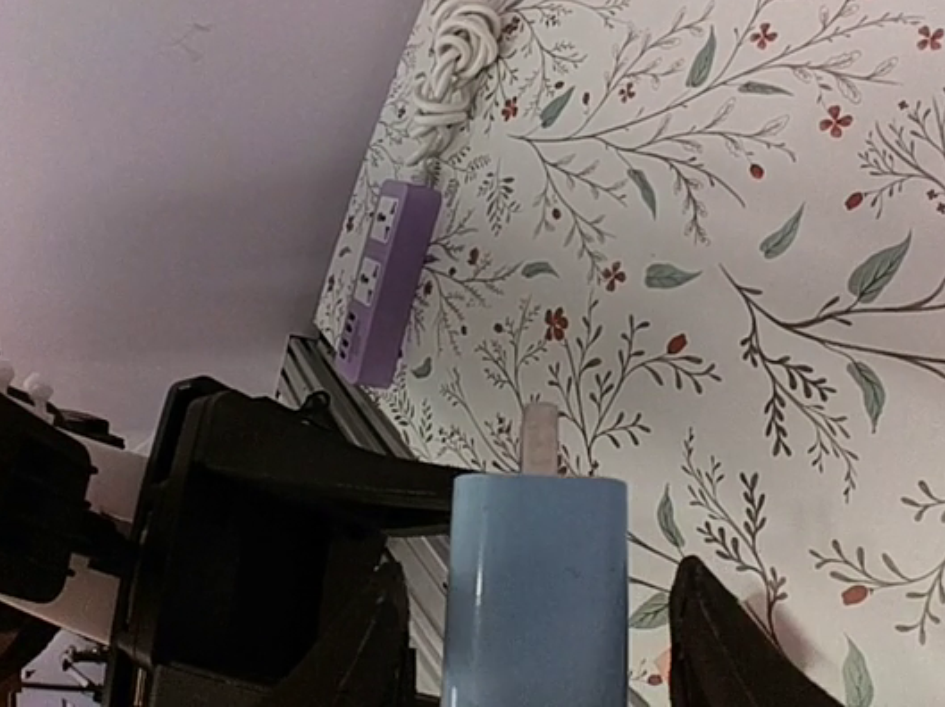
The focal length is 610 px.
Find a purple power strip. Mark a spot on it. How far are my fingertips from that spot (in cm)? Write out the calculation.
Where the fingertips would meet: pixel (538, 589), depth ≈ 9.3 cm
Purple power strip: pixel (392, 261), depth ≈ 44.1 cm
Forward = object depth - fingertip depth = 44.1 - 9.3 = 34.8 cm
Right of the fingertips ≈ -10.3 cm
Down from the fingertips ≈ -6.3 cm
Distance = sqrt(forward^2 + right^2 + down^2) = sqrt(34.8^2 + (-10.3)^2 + (-6.3)^2) = 36.8 cm
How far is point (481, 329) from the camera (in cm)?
38.4
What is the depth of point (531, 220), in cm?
36.6
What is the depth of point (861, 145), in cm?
21.5
